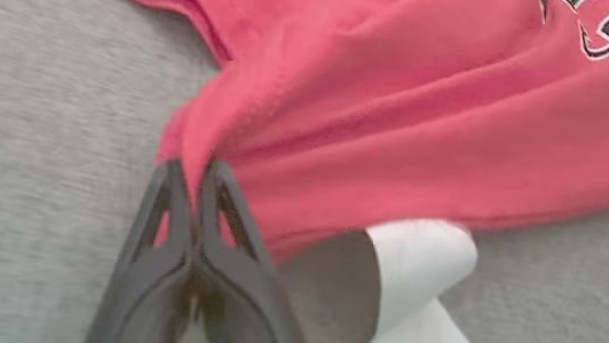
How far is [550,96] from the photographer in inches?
8.26

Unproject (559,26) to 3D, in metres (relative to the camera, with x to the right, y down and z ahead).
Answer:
(0.104, -0.060, 0.252)

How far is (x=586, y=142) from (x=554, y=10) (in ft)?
0.247

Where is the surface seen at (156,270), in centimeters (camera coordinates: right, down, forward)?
(-2.0, 1.4, 7.6)

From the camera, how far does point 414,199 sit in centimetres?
16.7

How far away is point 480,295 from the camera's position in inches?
6.62

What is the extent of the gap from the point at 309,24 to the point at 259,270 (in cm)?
10.4

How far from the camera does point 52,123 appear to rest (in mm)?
129

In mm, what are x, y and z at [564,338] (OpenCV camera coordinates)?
(71, 46, 176)

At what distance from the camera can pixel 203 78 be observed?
164 millimetres

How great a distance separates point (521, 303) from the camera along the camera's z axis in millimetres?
175

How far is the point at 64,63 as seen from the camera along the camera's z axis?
14.1 centimetres

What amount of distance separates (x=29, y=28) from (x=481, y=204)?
0.461 ft

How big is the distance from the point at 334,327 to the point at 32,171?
0.079 m

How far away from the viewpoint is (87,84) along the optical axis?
141mm

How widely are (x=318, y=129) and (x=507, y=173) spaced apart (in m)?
0.070

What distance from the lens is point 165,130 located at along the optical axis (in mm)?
139

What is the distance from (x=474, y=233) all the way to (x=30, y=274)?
130 millimetres
